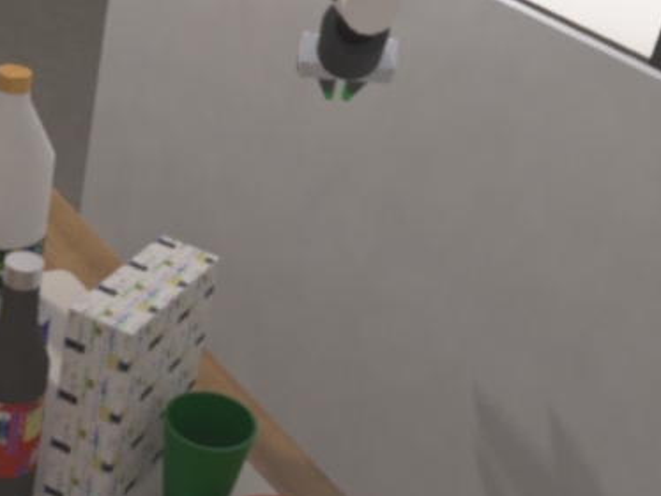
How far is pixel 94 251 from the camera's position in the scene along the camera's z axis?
139.4 cm

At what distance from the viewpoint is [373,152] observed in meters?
1.549

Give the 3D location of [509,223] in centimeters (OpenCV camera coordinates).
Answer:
(20.3, -2.9, 138.5)

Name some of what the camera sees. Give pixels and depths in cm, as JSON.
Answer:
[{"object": "bottle", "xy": [9, 396], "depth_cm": 92.9}]

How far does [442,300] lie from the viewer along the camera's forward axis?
149.0 centimetres

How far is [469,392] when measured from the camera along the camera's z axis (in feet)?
4.849

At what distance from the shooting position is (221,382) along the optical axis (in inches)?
48.21

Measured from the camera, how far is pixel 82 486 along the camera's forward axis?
98.8 cm

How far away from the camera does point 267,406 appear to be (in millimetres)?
1824

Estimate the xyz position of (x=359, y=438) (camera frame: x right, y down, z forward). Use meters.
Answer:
(0.039, 0.261, 1.659)

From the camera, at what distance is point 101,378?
93.5cm
